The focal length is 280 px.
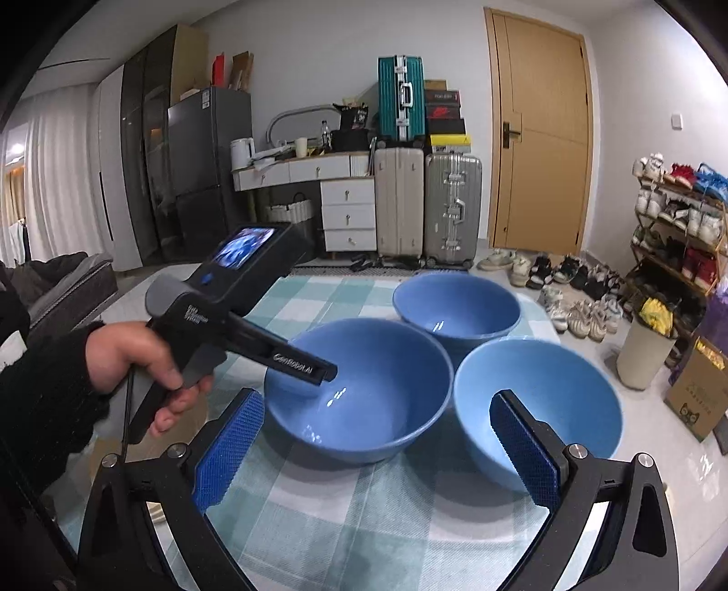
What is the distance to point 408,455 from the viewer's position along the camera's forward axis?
247 mm

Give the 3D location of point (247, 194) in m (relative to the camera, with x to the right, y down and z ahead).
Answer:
(-0.977, -0.900, 1.796)

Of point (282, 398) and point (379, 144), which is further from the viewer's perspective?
point (379, 144)

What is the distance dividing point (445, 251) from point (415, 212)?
297 millimetres

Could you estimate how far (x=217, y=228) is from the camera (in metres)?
1.74

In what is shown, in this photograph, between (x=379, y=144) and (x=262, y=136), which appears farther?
(x=262, y=136)

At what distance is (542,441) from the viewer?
0.07 m

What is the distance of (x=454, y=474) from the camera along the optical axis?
22.4 centimetres

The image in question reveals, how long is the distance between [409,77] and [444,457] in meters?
1.77

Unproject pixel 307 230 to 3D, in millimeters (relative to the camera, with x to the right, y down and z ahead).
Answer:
(-481, -572, 1811)

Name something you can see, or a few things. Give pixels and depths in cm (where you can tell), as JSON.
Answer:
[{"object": "tan door", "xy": [539, 137], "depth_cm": 153.8}, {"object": "rack", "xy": [689, 233]}]

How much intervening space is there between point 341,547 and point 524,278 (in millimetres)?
1645

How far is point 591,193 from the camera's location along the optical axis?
1.65m

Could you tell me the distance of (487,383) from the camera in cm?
25.9

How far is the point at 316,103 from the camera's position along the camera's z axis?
1595 millimetres

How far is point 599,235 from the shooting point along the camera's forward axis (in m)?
1.69

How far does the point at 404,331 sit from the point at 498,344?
3.80 inches

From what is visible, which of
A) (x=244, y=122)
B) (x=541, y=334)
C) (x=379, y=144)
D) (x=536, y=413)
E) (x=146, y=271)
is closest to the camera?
(x=536, y=413)
